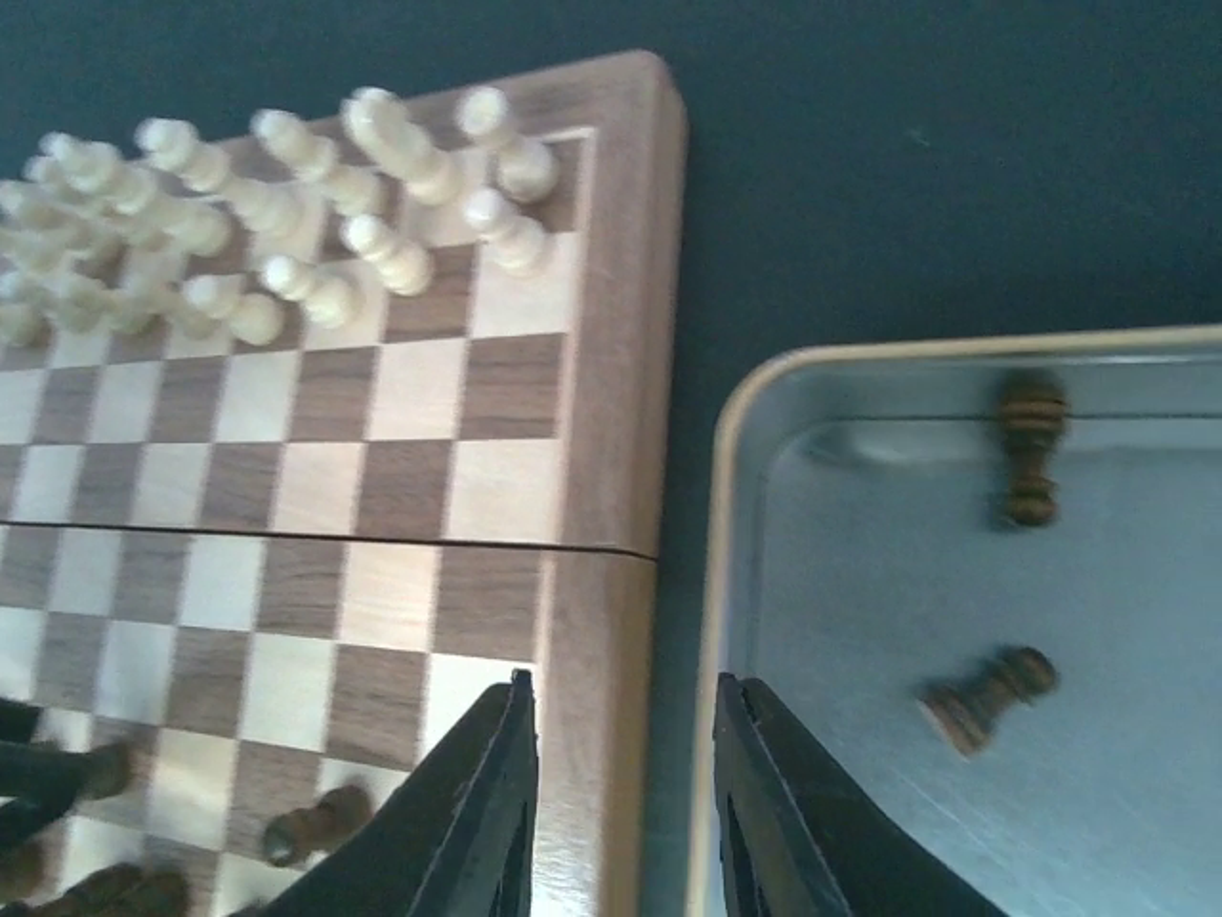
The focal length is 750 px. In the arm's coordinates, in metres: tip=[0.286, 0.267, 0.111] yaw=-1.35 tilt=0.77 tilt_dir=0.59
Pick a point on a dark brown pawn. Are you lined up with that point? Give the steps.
Dark brown pawn: pixel (965, 711)
Spot straight below the gripper: (755, 691)
Offset right in the picture ~ 0.045 m
Offset up in the picture ~ -0.003 m
Picture right, in the arm's axes = (cos(yaw), sin(yaw)) = (cos(-1.35), sin(-1.35)) = (0.219, -0.976)
Picture up, in the arm's axes = (-sin(yaw), cos(yaw)) = (0.976, 0.219)
Move = offset right * picture right + offset up * picture up = 0.045 * (0.219, -0.976) + (-0.003) * (0.976, 0.219) = (0.007, -0.045) m
New position = tip + move = (0.286, 0.267) + (0.007, -0.045) = (0.293, 0.222) m
Length of the move = sqrt(0.007**2 + (-0.045)**2) = 0.046 m
Lined up (within 0.02 m)? 0.046 >= 0.02, so no
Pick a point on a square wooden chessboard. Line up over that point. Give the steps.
Square wooden chessboard: pixel (277, 554)
Spot straight below the gripper: (755, 691)
Offset right in the picture ~ -0.134 m
Offset up in the picture ~ 0.036 m
Picture right, in the arm's axes = (cos(yaw), sin(yaw)) = (cos(-1.35), sin(-1.35)) = (0.219, -0.976)
Picture up, in the arm's axes = (-sin(yaw), cos(yaw)) = (0.976, 0.219)
Move = offset right * picture right + offset up * picture up = -0.134 * (0.219, -0.976) + 0.036 * (0.976, 0.219) = (0.006, 0.139) m
New position = tip + move = (0.286, 0.267) + (0.006, 0.139) = (0.292, 0.406) m
Length of the move = sqrt(0.006**2 + 0.139**2) = 0.139 m
Lined up before moving (within 0.02 m)? 0.139 >= 0.02, so no
